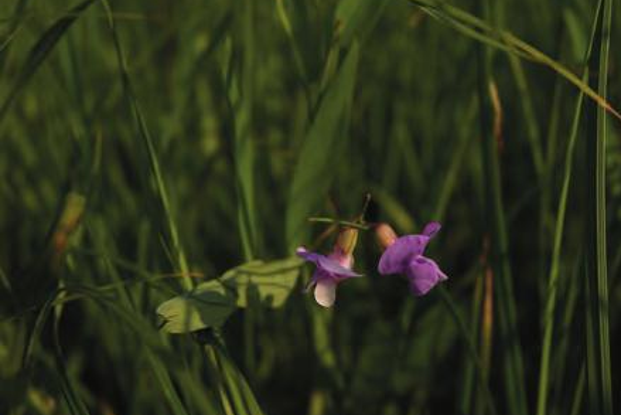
Question: I'm curious how wide the green grass blade at (x=321, y=152) is.
Answer: 1.1 cm

Question: I need the width of the purple flower at (x=410, y=257).
Answer: 1.9 cm

Question: The flower petal at (x=327, y=264) — depth?
Answer: 32.9 cm

